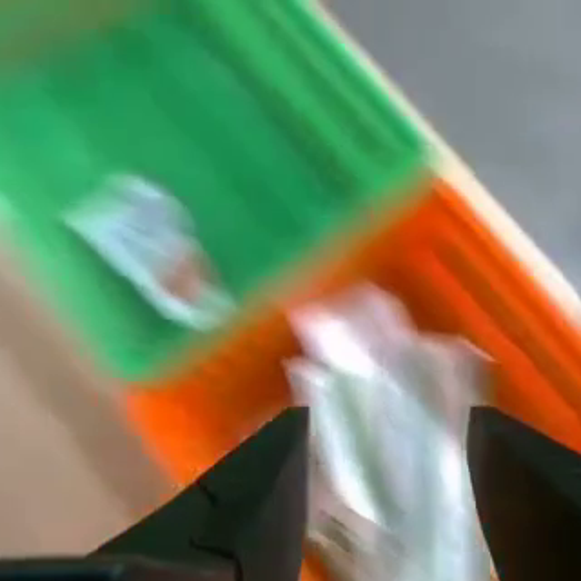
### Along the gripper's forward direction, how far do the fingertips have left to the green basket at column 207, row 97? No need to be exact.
15 cm

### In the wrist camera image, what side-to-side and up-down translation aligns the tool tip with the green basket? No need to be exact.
left by 6 cm / up by 6 cm

